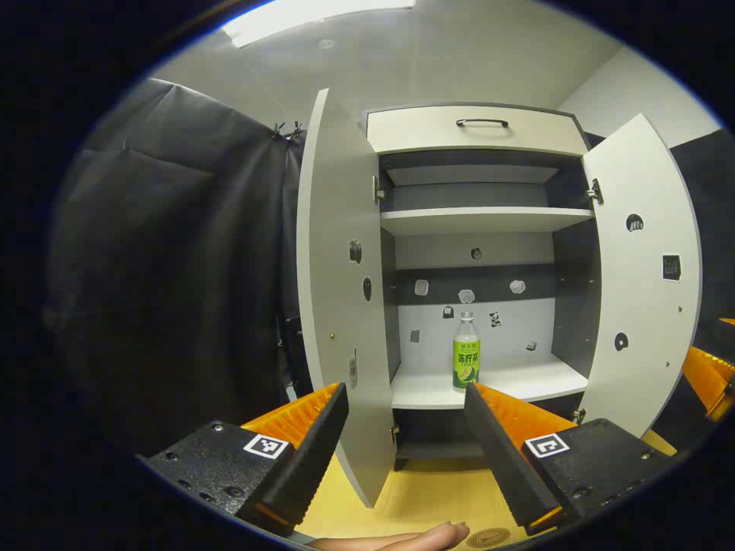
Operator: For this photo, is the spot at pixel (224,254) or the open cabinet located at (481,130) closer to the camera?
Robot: the open cabinet located at (481,130)
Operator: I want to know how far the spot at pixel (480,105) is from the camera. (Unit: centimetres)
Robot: 37 cm
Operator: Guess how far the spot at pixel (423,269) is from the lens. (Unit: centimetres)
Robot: 68 cm
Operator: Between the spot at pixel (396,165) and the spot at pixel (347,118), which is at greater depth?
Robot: the spot at pixel (396,165)
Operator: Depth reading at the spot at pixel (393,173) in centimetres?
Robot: 57 cm
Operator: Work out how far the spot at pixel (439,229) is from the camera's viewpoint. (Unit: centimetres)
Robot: 59 cm
